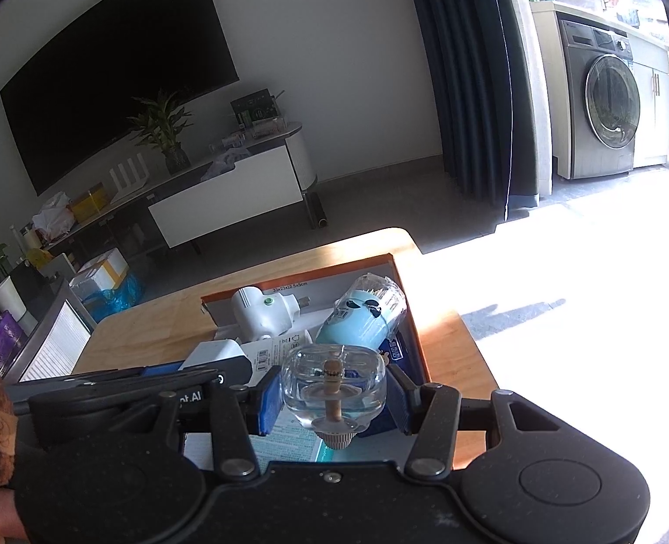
Work out how far the spot at pixel (418, 94) is from the camera's viewpoint. Reply in plain English.
Answer:
1.39 m from the camera.
Please compute the straight-line distance between the spot at pixel (289, 245) and the spot at pixel (417, 64). Reply in plain English.
Answer:
Roughly 1.06 m.
Find the distance between the spot at pixel (289, 245) and the camera. Reply in plain English.
Answer:
That's 1.33 m.
What's the depth of the spot at pixel (572, 361) in this frame? Reply in plain English.
Answer:
Roughly 0.60 m from the viewpoint.
Tell me how far it is between the spot at pixel (209, 271) and the spot at pixel (418, 94). Reply in plain English.
Answer:
1.28 m or so.
what depth is the spot at pixel (84, 245) at
Reply in plain English.
Answer:
Estimated at 1.25 m.
